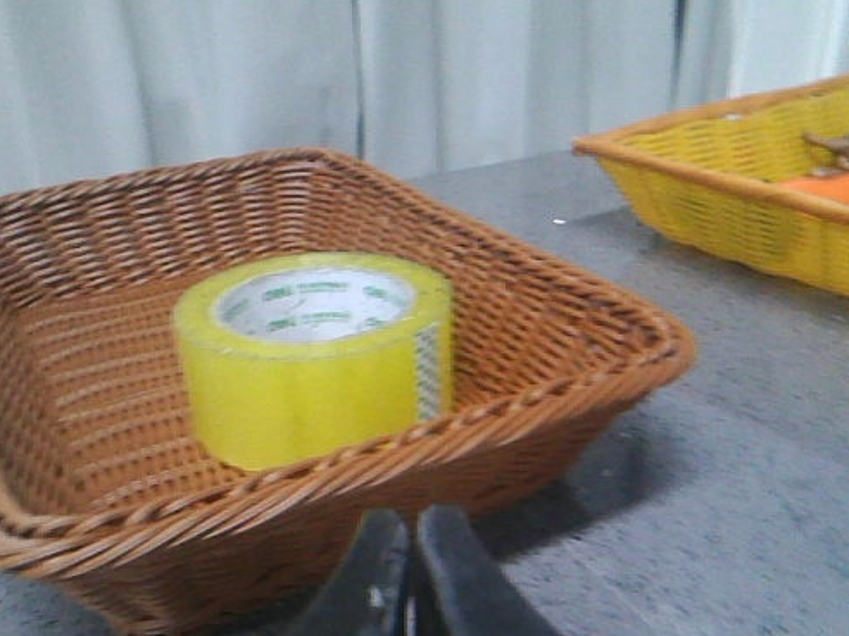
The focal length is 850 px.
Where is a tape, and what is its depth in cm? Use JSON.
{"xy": [313, 352], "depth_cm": 29.2}
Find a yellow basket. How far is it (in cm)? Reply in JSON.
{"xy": [698, 171], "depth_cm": 46.6}
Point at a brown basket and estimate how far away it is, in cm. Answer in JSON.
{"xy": [80, 480], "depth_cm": 32.2}
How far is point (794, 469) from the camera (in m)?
0.34
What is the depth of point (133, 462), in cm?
33.3
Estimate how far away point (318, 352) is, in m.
0.29
